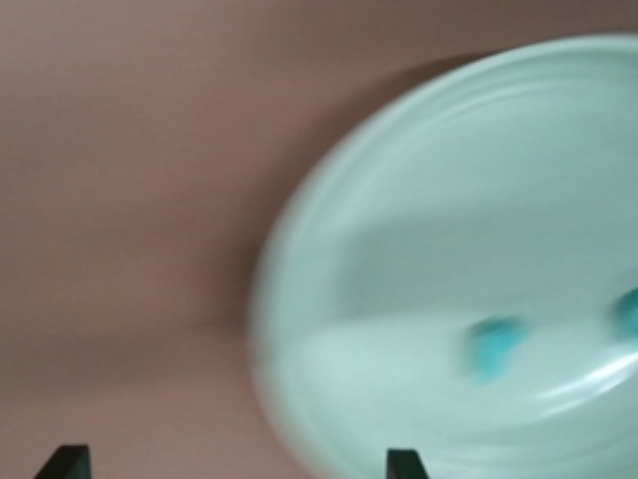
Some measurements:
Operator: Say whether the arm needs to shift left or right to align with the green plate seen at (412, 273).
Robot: right
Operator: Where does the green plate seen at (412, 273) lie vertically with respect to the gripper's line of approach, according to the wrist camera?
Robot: up 3.9 centimetres
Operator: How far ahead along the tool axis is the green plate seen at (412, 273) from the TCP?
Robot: 7.7 centimetres
